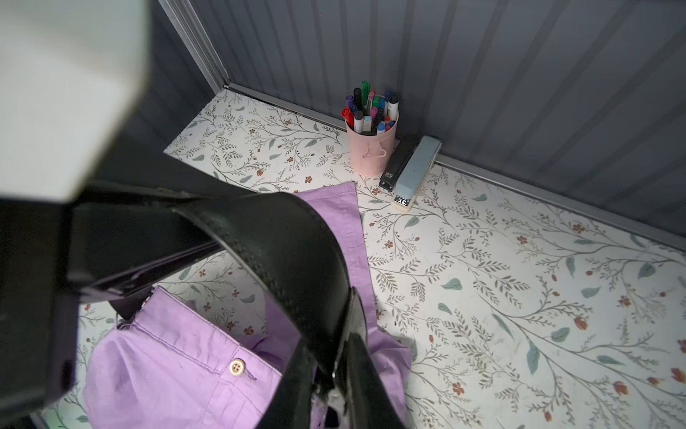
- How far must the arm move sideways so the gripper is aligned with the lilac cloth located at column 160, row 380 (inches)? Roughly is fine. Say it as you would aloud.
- Seven inches left
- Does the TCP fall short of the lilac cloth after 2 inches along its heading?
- Yes
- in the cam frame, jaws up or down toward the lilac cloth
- Down
